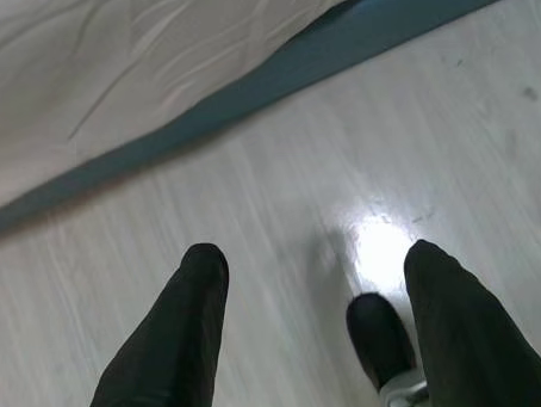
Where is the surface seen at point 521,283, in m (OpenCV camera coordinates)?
(0.310, 0.099, 0.596)

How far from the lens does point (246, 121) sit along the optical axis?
26.88 inches

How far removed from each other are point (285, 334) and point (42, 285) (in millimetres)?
369

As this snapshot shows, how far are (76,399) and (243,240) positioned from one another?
13.31 inches

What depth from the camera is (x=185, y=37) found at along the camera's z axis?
38.5 centimetres

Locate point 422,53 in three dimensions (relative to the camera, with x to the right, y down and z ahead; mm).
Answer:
(205, -203, 645)

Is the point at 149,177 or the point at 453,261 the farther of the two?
the point at 149,177

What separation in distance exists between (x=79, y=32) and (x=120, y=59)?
4.5 cm

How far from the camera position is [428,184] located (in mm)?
629

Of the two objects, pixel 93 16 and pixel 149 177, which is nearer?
pixel 93 16

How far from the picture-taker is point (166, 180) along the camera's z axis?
2.298ft

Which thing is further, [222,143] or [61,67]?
[222,143]

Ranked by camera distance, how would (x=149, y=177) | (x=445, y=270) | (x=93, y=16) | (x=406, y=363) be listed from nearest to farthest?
1. (x=445, y=270)
2. (x=93, y=16)
3. (x=406, y=363)
4. (x=149, y=177)

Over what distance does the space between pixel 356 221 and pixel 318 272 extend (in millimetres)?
84

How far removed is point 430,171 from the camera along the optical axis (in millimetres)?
630

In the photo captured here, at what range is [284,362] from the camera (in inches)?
25.48

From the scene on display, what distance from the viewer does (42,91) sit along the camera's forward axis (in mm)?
377

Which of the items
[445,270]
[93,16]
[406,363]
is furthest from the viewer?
[406,363]

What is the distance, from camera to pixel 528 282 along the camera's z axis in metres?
0.595

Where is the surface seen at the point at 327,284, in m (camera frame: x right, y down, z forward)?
(0.074, 0.106, 0.642)

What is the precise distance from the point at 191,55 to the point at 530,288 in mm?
486

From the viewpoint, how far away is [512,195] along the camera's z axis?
608 mm

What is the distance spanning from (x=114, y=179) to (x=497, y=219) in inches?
20.70
